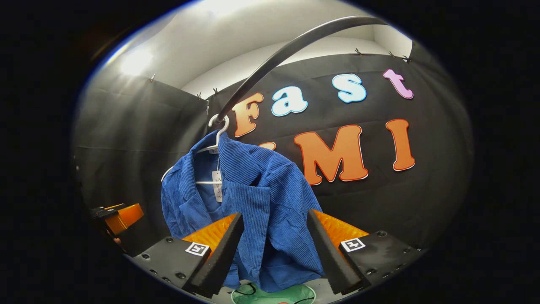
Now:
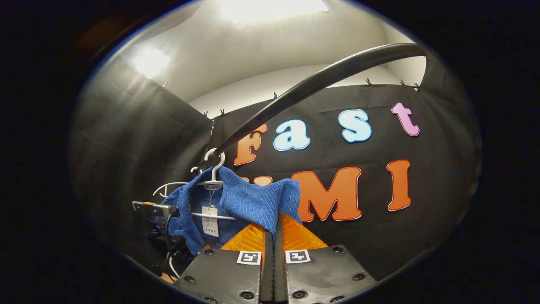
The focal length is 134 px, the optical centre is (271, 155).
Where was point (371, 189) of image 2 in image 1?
[373, 147]
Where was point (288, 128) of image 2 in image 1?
[284, 94]
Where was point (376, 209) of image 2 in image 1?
[381, 168]
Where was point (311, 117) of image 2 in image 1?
[305, 83]
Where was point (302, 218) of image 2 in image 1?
[310, 181]
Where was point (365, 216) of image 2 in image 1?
[372, 176]
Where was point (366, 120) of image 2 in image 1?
[360, 83]
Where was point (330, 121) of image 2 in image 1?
[325, 85]
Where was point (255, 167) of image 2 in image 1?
[257, 135]
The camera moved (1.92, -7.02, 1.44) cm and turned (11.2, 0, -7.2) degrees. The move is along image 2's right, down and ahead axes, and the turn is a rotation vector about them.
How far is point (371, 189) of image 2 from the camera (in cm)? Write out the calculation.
Same point in image 1: (373, 147)
Lens distortion: too large to triangulate
Depth ~ 51.8 cm
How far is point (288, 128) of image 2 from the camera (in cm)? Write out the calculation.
Same point in image 1: (284, 94)
Lens distortion: too large to triangulate
Depth ~ 87.8 cm
